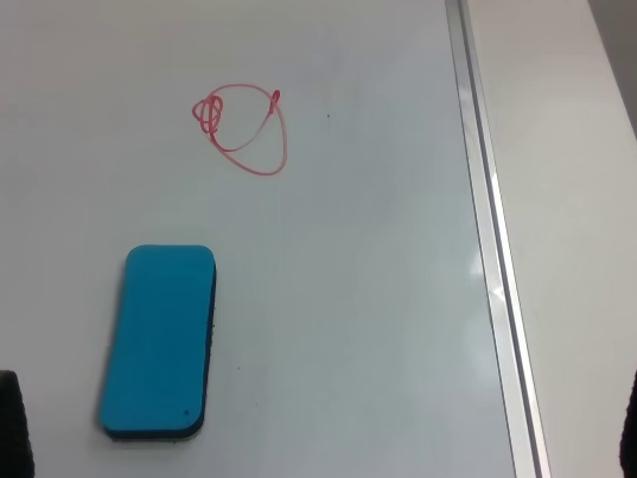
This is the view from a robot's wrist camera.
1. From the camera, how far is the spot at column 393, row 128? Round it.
around 54 centimeters
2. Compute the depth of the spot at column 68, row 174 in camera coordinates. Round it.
around 49 centimeters
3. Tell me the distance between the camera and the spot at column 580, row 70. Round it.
around 61 centimeters
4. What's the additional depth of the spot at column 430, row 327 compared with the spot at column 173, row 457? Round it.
around 6 centimeters
